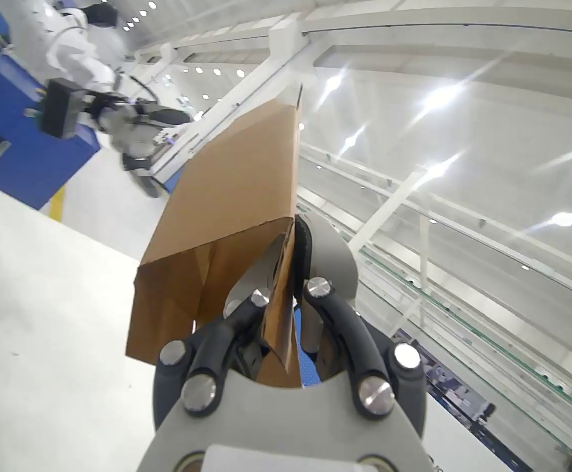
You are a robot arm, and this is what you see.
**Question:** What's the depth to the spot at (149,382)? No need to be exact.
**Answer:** Its depth is about 20 in.

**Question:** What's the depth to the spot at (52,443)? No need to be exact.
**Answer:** Its depth is about 11 in.

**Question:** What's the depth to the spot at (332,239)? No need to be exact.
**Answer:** Its depth is about 4 in.

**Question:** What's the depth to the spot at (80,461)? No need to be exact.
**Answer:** Its depth is about 12 in.

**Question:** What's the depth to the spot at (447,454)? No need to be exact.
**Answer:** Its depth is about 81 in.

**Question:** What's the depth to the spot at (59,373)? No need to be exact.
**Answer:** Its depth is about 15 in.

